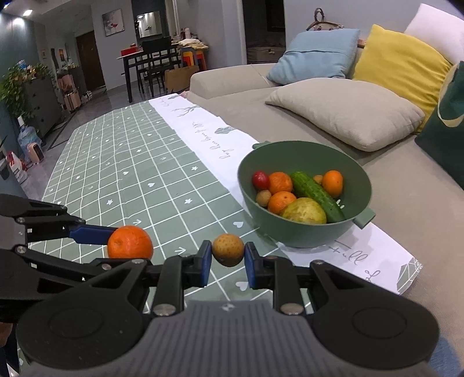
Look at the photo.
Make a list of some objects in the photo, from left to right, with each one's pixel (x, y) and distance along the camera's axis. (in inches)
1. orange fruit: [130, 242]; 6.3 in
2. black chair: [139, 76]; 116.7 in
3. black chair: [163, 56]; 104.0 in
4. red fruit: [260, 180]; 13.2 in
5. orange fruit: [277, 202]; 12.3 in
6. orange fruit: [279, 181]; 13.4 in
7. green cucumber: [304, 185]; 12.9 in
8. light blue pillow: [312, 54]; 33.1 in
9. green bowl: [313, 159]; 13.9 in
10. orange fruit: [332, 181]; 12.1 in
11. beige pillow: [365, 116]; 17.0 in

